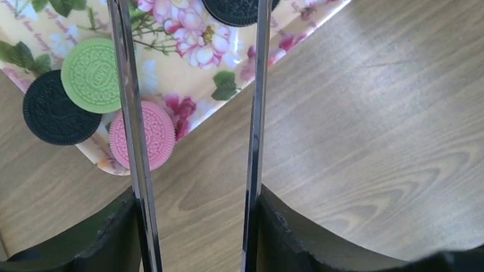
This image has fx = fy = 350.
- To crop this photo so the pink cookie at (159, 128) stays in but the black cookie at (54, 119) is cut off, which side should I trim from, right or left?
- Left
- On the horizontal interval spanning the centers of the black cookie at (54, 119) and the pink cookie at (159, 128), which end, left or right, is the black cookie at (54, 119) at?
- Left
